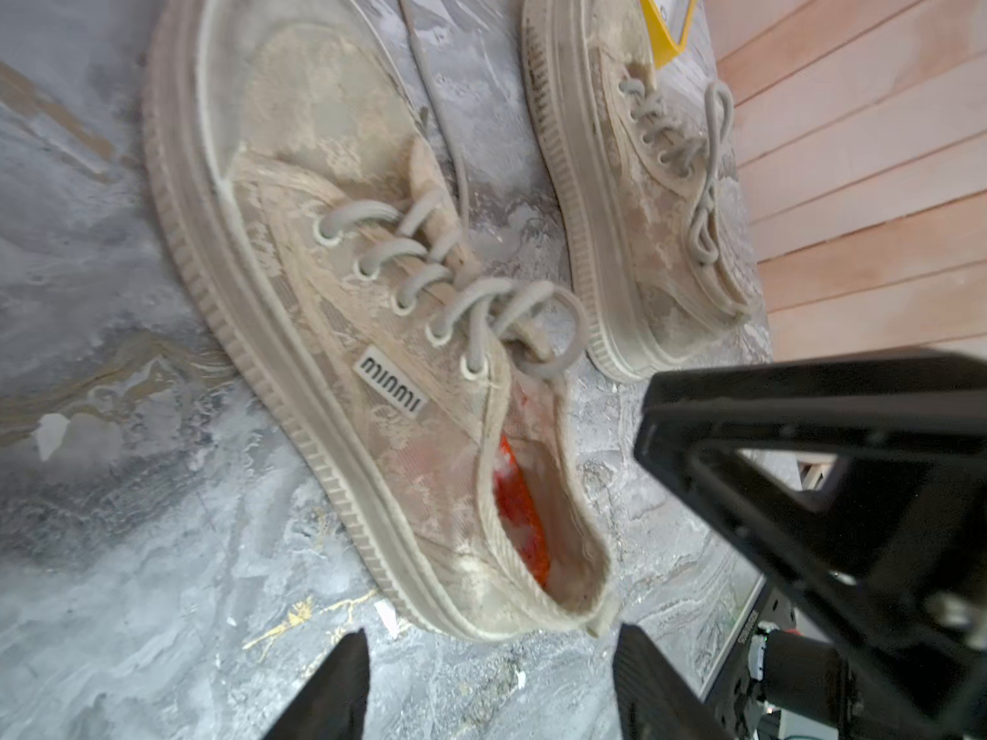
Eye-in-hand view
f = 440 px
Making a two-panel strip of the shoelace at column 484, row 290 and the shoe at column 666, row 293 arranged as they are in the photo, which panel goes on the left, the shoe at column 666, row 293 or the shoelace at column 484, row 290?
the shoelace
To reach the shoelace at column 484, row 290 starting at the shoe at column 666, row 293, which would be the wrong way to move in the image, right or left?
right
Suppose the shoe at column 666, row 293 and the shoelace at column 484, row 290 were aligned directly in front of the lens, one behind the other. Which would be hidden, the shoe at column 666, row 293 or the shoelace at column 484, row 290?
the shoe
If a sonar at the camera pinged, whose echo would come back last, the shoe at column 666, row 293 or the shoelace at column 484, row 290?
the shoe
